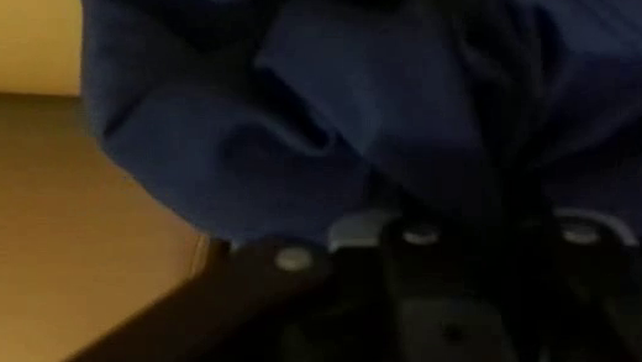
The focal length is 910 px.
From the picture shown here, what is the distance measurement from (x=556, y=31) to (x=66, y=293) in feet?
1.57

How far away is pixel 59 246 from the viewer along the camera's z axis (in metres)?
0.59

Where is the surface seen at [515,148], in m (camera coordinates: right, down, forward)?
(0.033, -0.006, 0.155)

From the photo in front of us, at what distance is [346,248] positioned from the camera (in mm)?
132

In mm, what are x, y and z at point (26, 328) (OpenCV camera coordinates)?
(-182, 90, 563)

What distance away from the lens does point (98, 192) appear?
61.4 cm

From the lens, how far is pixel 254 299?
0.11 m

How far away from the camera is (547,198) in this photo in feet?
0.48

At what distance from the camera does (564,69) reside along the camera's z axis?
15.3cm

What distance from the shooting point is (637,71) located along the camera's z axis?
0.15 meters

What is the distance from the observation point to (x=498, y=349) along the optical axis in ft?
0.32

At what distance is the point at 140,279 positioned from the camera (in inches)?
23.16

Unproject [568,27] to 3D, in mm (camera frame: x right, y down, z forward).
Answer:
(41, -26, 152)

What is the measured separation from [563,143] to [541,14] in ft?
0.07
